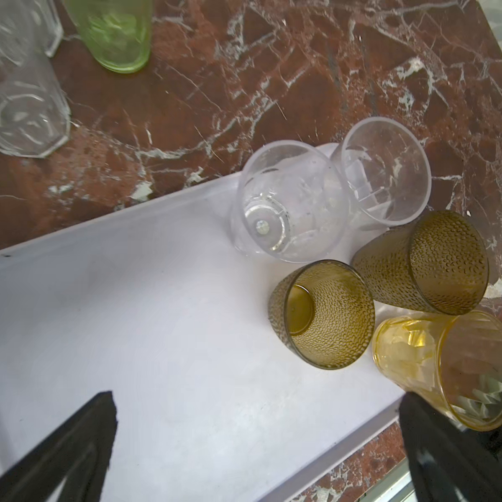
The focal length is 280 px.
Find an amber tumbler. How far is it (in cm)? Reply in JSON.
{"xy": [405, 257], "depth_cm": 20.9}
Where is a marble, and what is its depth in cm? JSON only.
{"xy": [259, 72], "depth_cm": 31.3}
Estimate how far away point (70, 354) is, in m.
0.226
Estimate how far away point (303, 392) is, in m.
0.272
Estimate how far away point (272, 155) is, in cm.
20.7
